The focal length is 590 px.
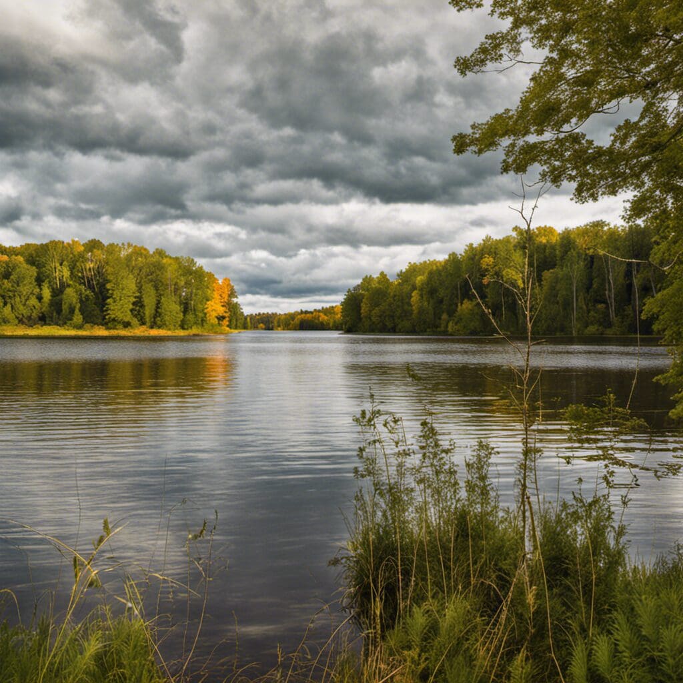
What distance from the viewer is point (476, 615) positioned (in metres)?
5.53

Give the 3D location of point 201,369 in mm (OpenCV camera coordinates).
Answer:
(-10683, 2116, 45062)

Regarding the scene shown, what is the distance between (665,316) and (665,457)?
6.30 m

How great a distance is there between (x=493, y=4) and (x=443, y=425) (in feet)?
40.2

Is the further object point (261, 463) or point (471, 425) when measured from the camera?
point (471, 425)

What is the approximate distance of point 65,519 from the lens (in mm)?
9867

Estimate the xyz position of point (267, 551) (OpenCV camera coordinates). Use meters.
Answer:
(-1.08, 3.08, 8.64)

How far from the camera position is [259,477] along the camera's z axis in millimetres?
13164

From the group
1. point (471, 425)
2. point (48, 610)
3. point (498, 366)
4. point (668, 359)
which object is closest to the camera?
point (48, 610)

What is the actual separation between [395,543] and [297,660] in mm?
1870

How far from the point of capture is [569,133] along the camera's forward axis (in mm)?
11289

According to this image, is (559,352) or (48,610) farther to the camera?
(559,352)

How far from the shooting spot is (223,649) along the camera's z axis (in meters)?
5.94

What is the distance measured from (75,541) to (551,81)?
11.4 m

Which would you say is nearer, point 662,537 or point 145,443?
point 662,537

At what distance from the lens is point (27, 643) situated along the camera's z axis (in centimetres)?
479

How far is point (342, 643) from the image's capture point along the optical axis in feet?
20.0

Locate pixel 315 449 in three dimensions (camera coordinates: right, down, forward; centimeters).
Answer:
(-74, 302, 1650)

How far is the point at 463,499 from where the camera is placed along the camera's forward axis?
8812mm

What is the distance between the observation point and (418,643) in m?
5.07

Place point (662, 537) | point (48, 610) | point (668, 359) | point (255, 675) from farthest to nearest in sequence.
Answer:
1. point (668, 359)
2. point (662, 537)
3. point (48, 610)
4. point (255, 675)

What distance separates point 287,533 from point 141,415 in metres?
14.1

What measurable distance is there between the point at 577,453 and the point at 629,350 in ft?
178
